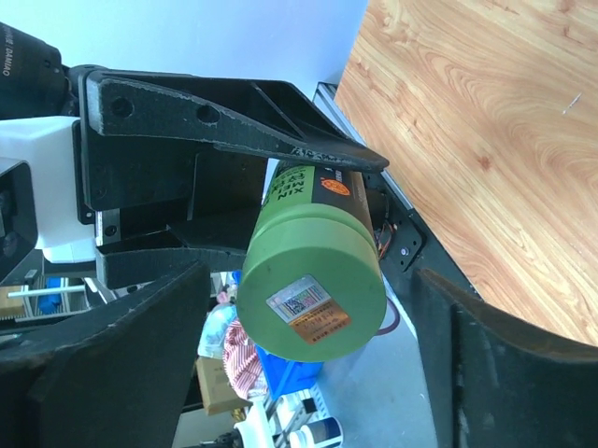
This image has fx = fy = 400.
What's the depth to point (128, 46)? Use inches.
About 24.5 inches.
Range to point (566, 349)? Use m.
About 0.066 meters.
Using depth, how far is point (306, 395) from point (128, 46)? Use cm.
About 74.3 centimeters.
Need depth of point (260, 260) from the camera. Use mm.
About 129 millimeters.
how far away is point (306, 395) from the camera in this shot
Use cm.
About 87.1 centimeters.
